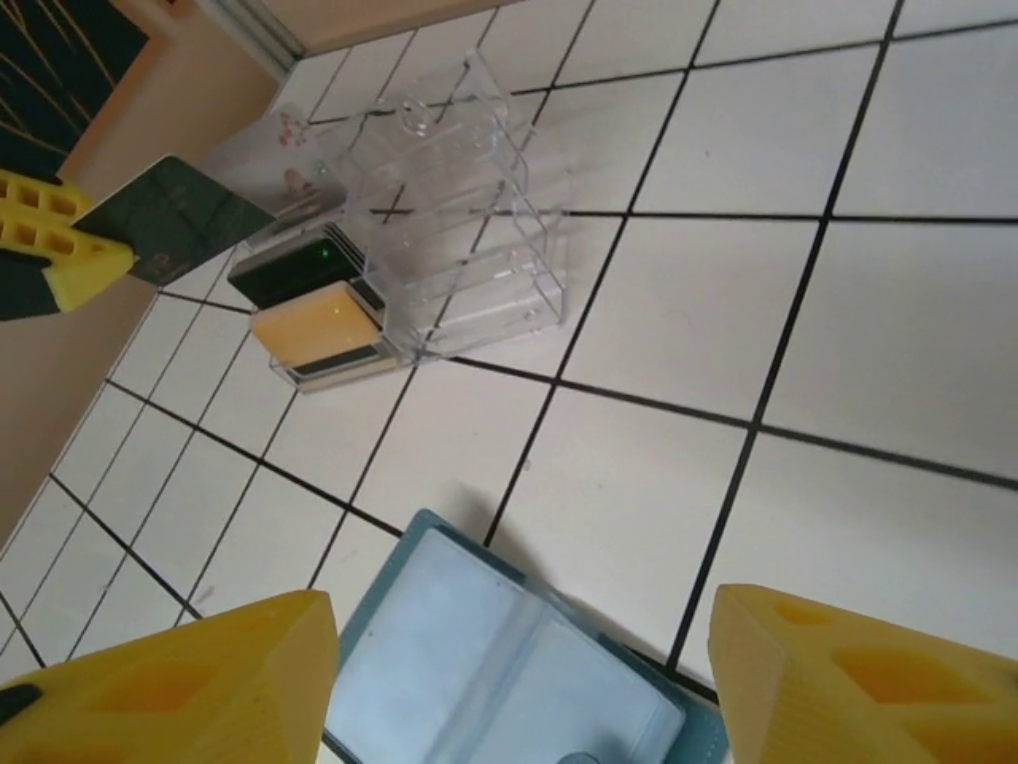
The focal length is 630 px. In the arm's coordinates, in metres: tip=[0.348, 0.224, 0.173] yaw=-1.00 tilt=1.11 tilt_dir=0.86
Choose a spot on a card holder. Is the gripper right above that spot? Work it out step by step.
Card holder: pixel (476, 651)
Going straight down, the gripper lands at: (766, 710)
Error right in the picture ≈ -0.108 m
Error up in the picture ≈ 0.028 m
Picture right, in the arm's axes = (cos(yaw), sin(yaw)) = (cos(-1.00), sin(-1.00)) = (0.540, -0.841)
Picture up, in the arm's axes = (-sin(yaw), cos(yaw)) = (0.841, 0.540)
Move = error right · picture right + error up · picture up = -0.108 · (0.540, -0.841) + 0.028 · (0.841, 0.540) = (-0.035, 0.106) m
Goal = tip + move = (0.348, 0.224) + (-0.035, 0.106) = (0.313, 0.330) m
Distance to move = √((-0.035)² + 0.106²) = 0.112 m
Lined up (within 0.02 m)? 0.112 ≥ 0.02, so no
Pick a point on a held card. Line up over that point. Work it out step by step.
Held card: pixel (167, 225)
Going straight down, the gripper lands at: (766, 710)
Error right in the picture ≈ -0.185 m
Error up in the picture ≈ 0.196 m
Picture right, in the arm's axes = (cos(yaw), sin(yaw)) = (cos(-1.00), sin(-1.00)) = (0.540, -0.841)
Picture up, in the arm's axes = (-sin(yaw), cos(yaw)) = (0.841, 0.540)
Move = error right · picture right + error up · picture up = -0.185 · (0.540, -0.841) + 0.196 · (0.841, 0.540) = (0.065, 0.261) m
Goal = tip + move = (0.348, 0.224) + (0.065, 0.261) = (0.413, 0.485) m
Distance to move = √(0.065² + 0.261²) = 0.269 m
Lined up before the move (within 0.02 m)? 0.269 ≥ 0.02, so no
